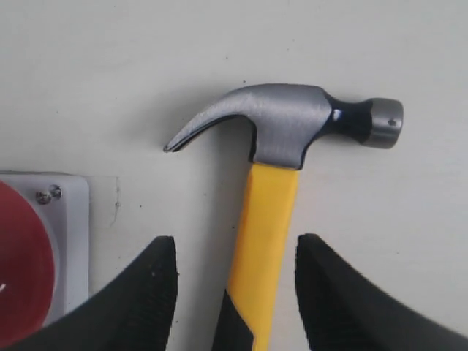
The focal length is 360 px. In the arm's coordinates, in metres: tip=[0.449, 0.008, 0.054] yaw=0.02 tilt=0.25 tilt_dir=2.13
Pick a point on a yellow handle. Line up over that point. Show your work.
Yellow handle: at (267, 220)
Going straight down, the gripper lands at: (249, 214)
Offset right in the picture ≈ 0.009 m
Offset up in the picture ≈ -0.003 m
Picture right, in the arm's axes = (cos(yaw), sin(yaw)) = (cos(0.02), sin(0.02)) = (1.000, 0.020)
Picture up, in the arm's axes = (-sin(yaw), cos(yaw)) = (-0.020, 1.000)
Move = offset right × picture right + offset up × picture up = 0.009 × (1.000, 0.020) + (-0.003) × (-0.020, 1.000) = (0.009, -0.003) m
Goal = tip + move = (0.449, 0.008) + (0.009, -0.003) = (0.458, 0.005) m
Distance to move = √(0.009² + (-0.003)²) = 0.009 m
Lined up already (within 0.02 m)? 0.009 < 0.02, so yes
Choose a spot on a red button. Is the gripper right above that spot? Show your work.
Red button: at (22, 249)
Going straight down, the gripper lands at: (249, 214)
Offset right in the picture ≈ -0.101 m
Offset up in the picture ≈ -0.016 m
Picture right, in the arm's axes = (cos(yaw), sin(yaw)) = (cos(0.02), sin(0.02)) = (1.000, 0.020)
Picture up, in the arm's axes = (-sin(yaw), cos(yaw)) = (-0.020, 1.000)
Move = offset right × picture right + offset up × picture up = -0.101 × (1.000, 0.020) + (-0.016) × (-0.020, 1.000) = (-0.101, -0.018) m
Goal = tip + move = (0.449, 0.008) + (-0.101, -0.018) = (0.348, -0.010) m
Distance to move = √((-0.101)² + (-0.018)²) = 0.103 m
Lined up (within 0.02 m)? 0.103 ≥ 0.02, so no
